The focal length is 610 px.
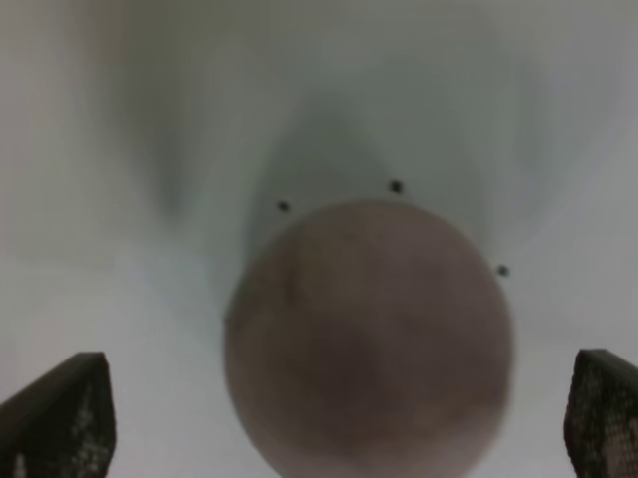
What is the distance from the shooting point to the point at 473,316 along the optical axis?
0.14 m

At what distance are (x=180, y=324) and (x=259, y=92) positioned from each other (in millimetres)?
67

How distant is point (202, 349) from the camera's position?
170mm

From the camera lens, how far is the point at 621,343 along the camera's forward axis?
170 millimetres

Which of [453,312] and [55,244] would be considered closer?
[453,312]

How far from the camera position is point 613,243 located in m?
0.17

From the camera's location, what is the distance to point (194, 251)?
167 mm

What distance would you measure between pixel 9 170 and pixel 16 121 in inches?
0.52

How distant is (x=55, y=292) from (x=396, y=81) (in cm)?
10.9

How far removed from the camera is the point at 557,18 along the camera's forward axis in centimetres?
16.0

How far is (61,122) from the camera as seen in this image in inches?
6.40

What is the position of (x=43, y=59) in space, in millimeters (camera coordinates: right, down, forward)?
(-73, -47, 161)

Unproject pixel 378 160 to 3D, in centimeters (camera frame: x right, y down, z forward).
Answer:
(1.5, -2.1, 16.4)

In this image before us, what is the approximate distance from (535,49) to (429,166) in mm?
41

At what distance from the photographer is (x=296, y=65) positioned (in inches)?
6.35

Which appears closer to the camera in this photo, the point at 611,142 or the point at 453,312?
the point at 453,312

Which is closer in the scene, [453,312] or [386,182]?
[453,312]

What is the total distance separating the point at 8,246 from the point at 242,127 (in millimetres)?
71

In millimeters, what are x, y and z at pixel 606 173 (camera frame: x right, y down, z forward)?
(77, -18, 165)

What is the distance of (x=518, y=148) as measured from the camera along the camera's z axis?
164 mm

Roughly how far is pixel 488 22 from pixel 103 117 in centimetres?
10.5
